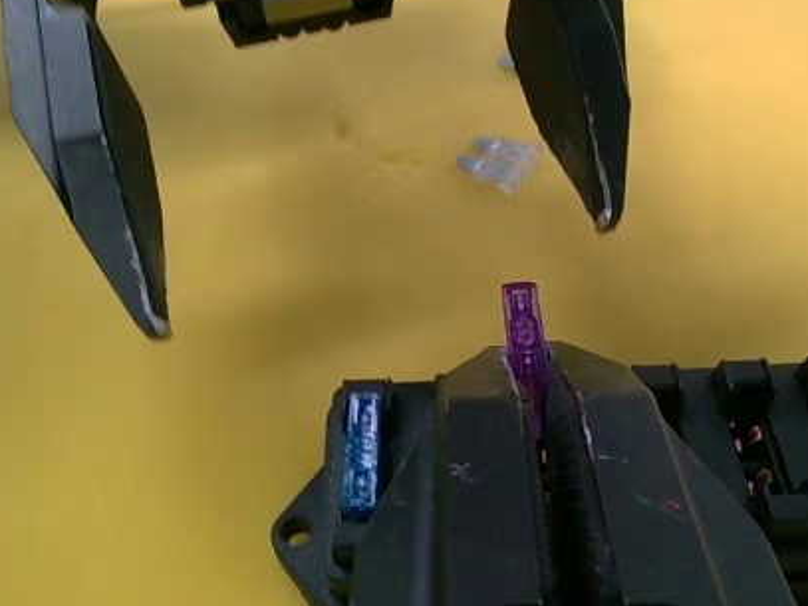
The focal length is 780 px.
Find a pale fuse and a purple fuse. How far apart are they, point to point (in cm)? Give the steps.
Pale fuse: pixel (501, 163), depth ≈ 19.5 cm
Purple fuse: pixel (521, 326), depth ≈ 10.6 cm
Difference across the image ≈ 3.8 cm
Depth difference = 19.5 - 10.6 = 8.9 cm
Total distance = √(difference across the image² + depth difference²) = √(3.8² + 8.9²) = 9.7 cm
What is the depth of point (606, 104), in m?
0.134
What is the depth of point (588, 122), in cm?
13.4
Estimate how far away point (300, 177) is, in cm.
18.6
